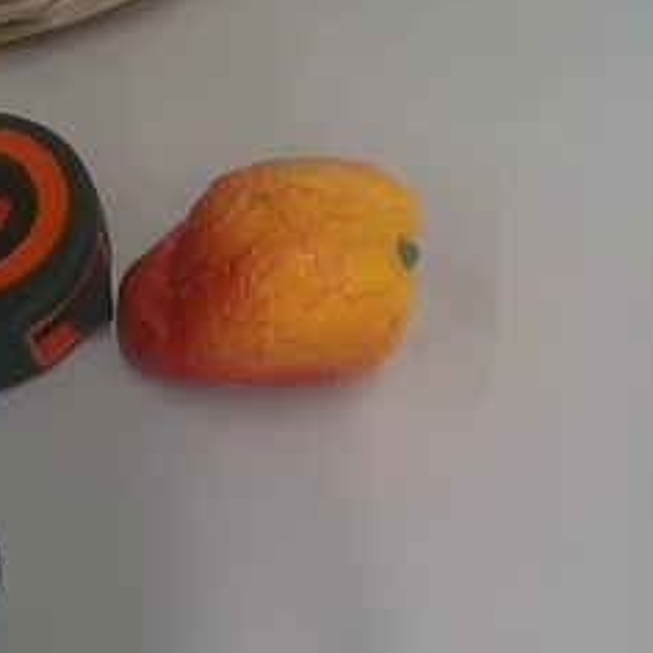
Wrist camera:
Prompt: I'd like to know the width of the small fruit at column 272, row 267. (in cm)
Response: 6.4

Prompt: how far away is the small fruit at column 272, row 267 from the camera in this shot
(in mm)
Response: 222

